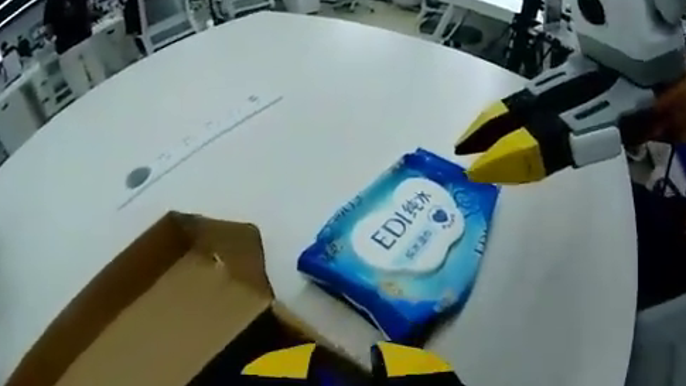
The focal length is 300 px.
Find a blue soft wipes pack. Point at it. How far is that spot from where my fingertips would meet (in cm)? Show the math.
Where the fingertips would meet: pixel (343, 330), depth ~ 12.4 cm
Blue soft wipes pack: pixel (402, 238), depth ~ 23.3 cm
Forward = object depth - fingertip depth = 23.3 - 12.4 = 10.9 cm
Right of the fingertips ~ 4.4 cm
Down from the fingertips ~ -3.2 cm
Distance = sqrt(forward**2 + right**2 + down**2) = sqrt(10.9**2 + 4.4**2 + (-3.2)**2) = 12.2 cm
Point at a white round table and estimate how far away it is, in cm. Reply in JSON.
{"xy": [239, 89], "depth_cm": 45.8}
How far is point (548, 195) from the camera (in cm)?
31.6
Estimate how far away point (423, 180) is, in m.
0.278
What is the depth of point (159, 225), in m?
0.224
